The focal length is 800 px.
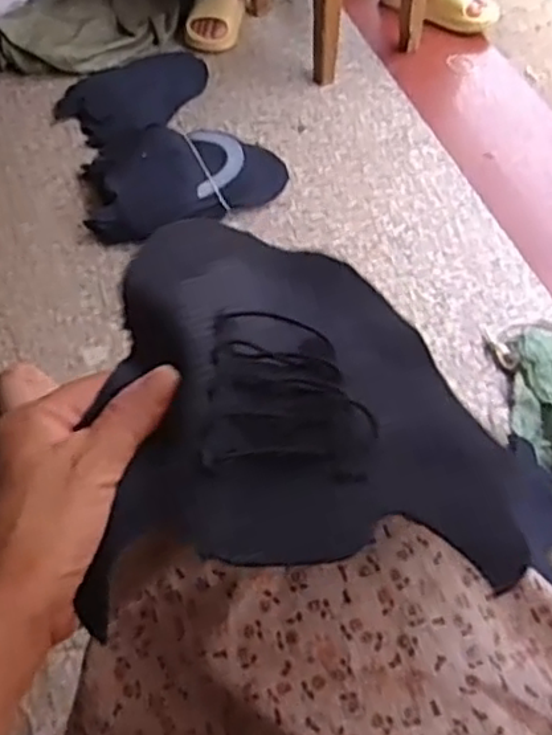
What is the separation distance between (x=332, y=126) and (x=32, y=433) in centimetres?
113.5

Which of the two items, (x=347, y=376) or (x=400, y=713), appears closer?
(x=400, y=713)

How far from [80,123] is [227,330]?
3.680 ft

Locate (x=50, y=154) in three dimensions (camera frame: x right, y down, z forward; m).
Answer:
(-0.387, -0.366, 1.324)

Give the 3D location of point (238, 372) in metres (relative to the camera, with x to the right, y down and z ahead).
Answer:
(-0.017, 0.002, 0.364)

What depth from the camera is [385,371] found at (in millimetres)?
395

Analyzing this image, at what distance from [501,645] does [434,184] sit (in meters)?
1.01

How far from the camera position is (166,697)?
388mm

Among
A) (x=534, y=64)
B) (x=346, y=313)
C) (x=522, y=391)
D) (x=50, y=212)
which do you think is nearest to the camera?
(x=346, y=313)

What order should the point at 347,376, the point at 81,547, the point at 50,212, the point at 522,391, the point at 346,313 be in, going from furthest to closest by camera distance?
1. the point at 50,212
2. the point at 522,391
3. the point at 346,313
4. the point at 347,376
5. the point at 81,547

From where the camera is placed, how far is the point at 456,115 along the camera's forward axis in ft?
4.73

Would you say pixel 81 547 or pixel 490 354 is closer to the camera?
pixel 81 547

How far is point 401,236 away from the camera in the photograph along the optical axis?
119.7cm

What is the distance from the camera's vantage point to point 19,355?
1.07 meters

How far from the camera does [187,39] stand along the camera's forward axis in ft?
4.91

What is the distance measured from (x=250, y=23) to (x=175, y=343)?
1.39 metres

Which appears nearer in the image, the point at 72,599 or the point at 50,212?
the point at 72,599

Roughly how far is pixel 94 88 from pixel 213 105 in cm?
23.2

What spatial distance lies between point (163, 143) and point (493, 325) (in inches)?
22.37

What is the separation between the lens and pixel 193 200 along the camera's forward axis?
1170mm

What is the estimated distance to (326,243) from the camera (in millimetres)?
1196

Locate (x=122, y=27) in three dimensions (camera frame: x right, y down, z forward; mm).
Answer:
(-305, -677, 1514)

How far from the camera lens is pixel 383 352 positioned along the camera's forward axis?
404 mm
